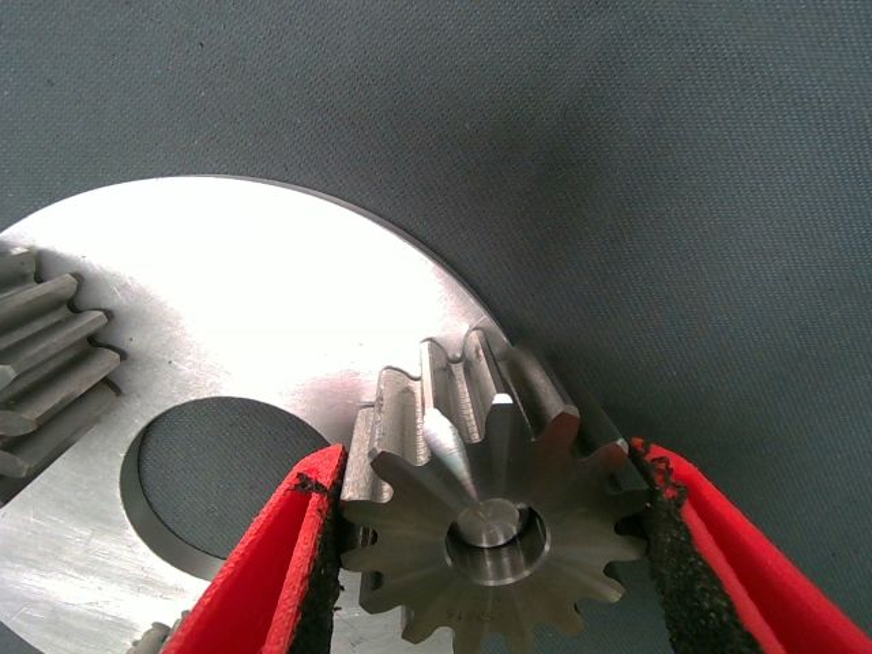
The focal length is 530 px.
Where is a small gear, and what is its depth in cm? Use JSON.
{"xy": [477, 504], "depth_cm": 7.6}
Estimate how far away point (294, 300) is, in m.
0.10
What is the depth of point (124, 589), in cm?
11.7
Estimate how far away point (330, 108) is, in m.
0.10
